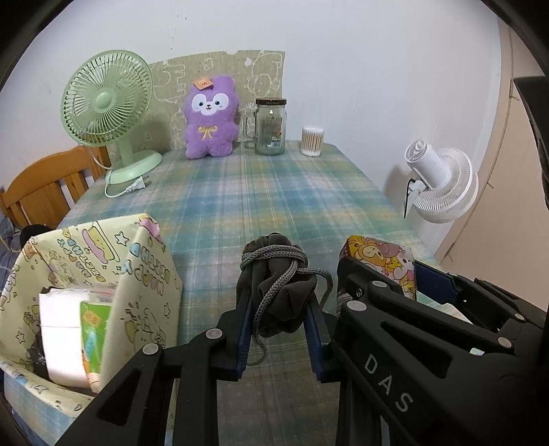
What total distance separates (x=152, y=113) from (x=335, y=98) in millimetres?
533

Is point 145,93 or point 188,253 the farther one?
point 145,93

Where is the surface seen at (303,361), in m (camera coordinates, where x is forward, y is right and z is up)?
(0.162, 0.023, -0.106)

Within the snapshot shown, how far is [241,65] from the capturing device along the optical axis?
40.9cm

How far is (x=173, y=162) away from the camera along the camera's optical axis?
0.462 m

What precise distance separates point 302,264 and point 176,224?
241mm

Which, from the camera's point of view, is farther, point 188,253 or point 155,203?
point 155,203

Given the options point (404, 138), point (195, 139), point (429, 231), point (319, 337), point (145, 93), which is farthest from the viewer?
point (429, 231)

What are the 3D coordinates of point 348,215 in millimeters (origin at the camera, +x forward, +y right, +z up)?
(319, 114, 38)

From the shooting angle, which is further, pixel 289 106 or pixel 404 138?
pixel 404 138

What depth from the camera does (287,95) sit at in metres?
0.489

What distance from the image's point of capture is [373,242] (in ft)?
0.426

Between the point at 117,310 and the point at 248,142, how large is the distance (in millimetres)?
566

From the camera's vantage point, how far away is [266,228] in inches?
11.32

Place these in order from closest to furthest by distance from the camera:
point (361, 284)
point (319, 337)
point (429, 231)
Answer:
1. point (319, 337)
2. point (361, 284)
3. point (429, 231)

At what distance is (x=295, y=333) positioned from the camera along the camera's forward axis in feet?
0.599

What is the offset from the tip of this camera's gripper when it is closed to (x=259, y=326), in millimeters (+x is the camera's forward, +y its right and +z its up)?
(-32, -8, -8)

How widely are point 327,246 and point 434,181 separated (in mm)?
539

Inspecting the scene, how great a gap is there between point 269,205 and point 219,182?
12.4cm

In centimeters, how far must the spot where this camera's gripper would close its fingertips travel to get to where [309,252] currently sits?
13.5

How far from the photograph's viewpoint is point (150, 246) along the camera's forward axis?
138mm

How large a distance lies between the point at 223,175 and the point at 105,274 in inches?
11.76

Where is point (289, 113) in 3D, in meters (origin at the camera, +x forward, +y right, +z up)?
(0.524, 0.036, 0.359)

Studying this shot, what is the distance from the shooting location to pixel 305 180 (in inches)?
15.60

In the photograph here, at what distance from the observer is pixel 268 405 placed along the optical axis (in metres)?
0.132

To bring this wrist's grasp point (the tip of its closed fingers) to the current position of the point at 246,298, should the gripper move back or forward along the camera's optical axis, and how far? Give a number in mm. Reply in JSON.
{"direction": "back", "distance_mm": 30}

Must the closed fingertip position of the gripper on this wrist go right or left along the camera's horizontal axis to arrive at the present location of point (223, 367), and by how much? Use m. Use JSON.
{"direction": "left", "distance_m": 0.018}
